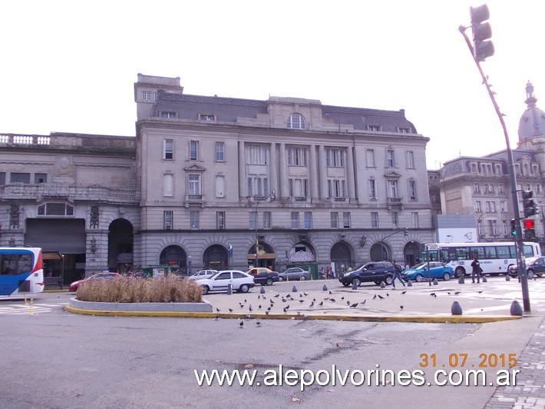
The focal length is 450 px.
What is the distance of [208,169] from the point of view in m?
50.5

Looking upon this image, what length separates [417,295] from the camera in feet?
76.0

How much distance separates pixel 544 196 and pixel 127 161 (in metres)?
70.7

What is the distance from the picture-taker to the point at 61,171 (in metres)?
50.9

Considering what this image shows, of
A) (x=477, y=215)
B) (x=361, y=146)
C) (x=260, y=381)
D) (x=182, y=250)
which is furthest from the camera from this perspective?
(x=477, y=215)

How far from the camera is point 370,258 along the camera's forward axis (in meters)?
55.0

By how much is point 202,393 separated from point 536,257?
41.2 m

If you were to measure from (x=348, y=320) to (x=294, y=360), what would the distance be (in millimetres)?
5761

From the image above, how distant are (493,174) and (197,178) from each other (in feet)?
175

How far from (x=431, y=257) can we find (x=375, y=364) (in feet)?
115

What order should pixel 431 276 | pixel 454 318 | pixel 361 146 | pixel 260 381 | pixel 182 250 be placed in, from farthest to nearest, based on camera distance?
pixel 361 146
pixel 182 250
pixel 431 276
pixel 454 318
pixel 260 381

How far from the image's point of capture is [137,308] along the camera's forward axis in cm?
1712

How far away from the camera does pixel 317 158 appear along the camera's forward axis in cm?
5584

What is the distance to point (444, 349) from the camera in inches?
380

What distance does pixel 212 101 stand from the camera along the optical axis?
177 ft

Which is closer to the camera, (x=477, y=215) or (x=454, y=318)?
(x=454, y=318)

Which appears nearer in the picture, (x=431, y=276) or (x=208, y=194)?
(x=431, y=276)

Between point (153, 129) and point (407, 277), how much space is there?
3035 cm

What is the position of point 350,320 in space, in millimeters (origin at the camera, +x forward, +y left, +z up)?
(14484, -2507, -3742)

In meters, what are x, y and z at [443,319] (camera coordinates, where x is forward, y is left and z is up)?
(13.67, -5.19, -3.49)

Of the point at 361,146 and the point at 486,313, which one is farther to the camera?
the point at 361,146

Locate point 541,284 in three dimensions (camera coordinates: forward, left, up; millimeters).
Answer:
(29656, -17723, -5233)

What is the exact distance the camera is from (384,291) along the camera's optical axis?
86.4 feet
